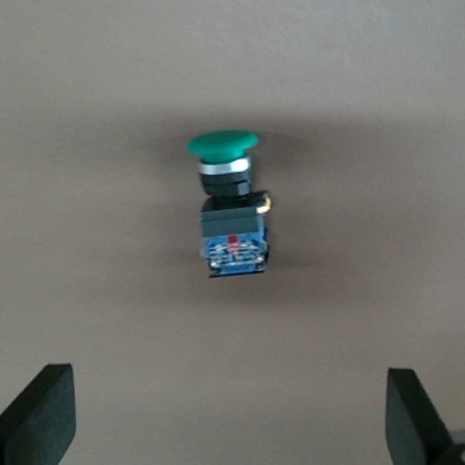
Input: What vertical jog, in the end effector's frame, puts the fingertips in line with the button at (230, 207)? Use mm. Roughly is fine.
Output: Go 34 mm up.
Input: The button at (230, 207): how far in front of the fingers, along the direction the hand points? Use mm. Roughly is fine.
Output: 131 mm in the pointing direction.
